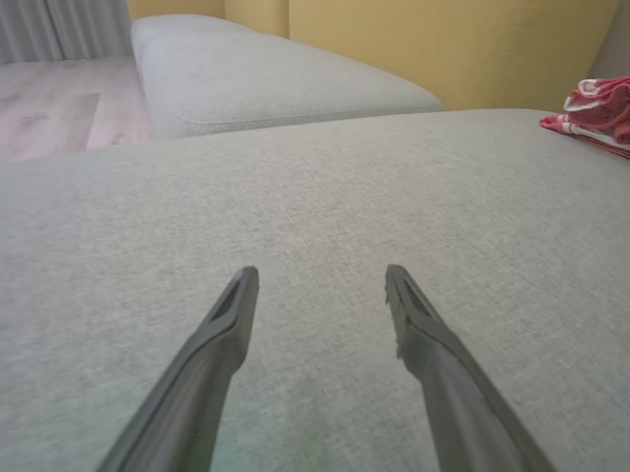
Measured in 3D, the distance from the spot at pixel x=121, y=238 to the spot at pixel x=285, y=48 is 0.913 m.
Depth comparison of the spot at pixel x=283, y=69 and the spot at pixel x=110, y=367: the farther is the spot at pixel x=283, y=69.
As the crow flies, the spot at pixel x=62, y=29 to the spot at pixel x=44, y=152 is 2.285 m.
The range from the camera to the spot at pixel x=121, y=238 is 0.169 m.
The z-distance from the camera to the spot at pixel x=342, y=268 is 0.157 m.
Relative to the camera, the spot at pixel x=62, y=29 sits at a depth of 2.626 m.
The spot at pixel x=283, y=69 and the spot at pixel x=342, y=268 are 0.613 m apart.
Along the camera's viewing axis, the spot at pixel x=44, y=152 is 1.176 m out.
